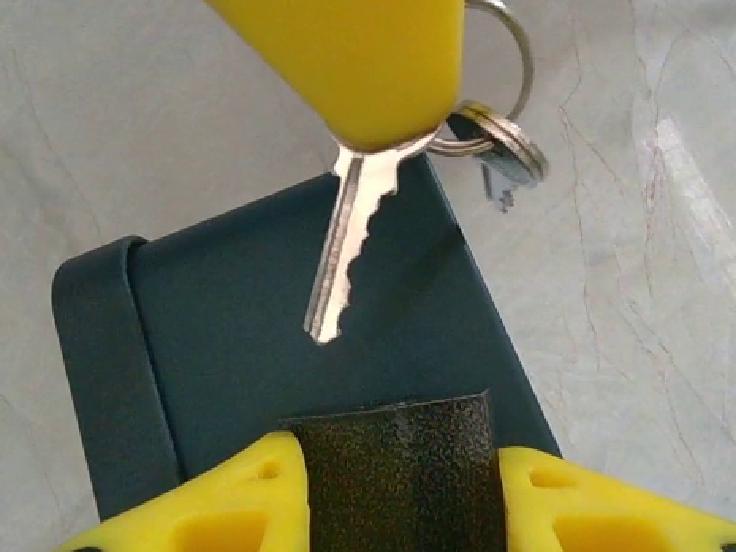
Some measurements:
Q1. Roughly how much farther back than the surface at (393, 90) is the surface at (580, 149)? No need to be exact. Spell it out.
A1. Seventeen centimetres

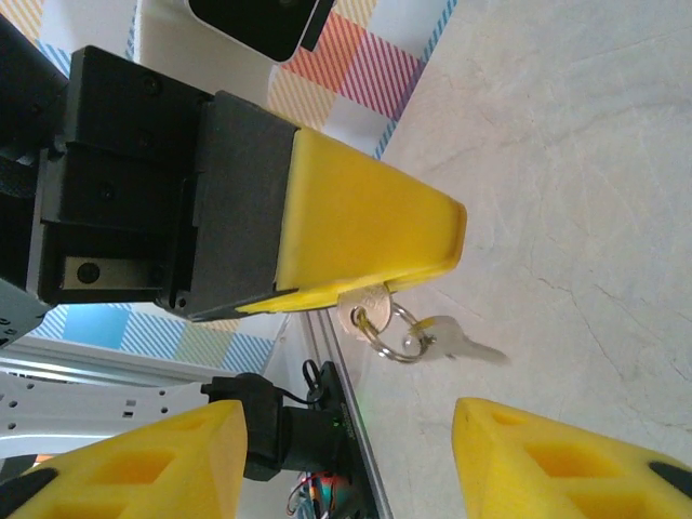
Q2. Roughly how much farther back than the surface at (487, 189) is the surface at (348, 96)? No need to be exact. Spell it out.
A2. Twenty-three centimetres

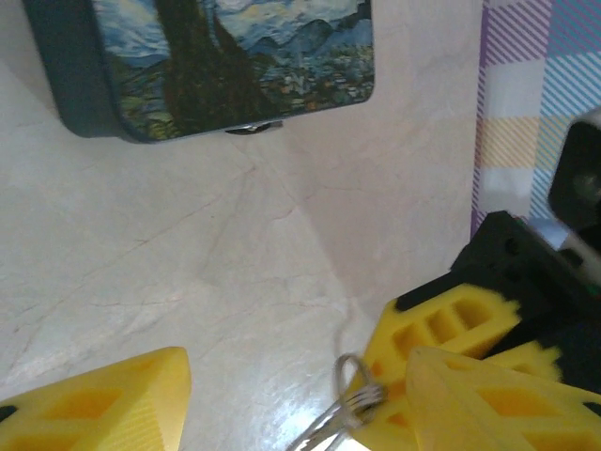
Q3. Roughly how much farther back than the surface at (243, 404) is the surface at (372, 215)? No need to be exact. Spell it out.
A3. Ten centimetres

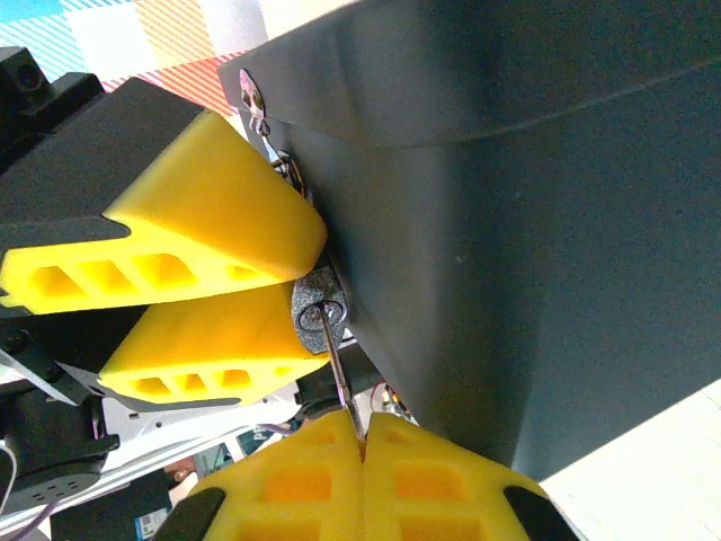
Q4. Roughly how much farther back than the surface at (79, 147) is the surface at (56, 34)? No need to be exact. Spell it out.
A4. Fifty centimetres

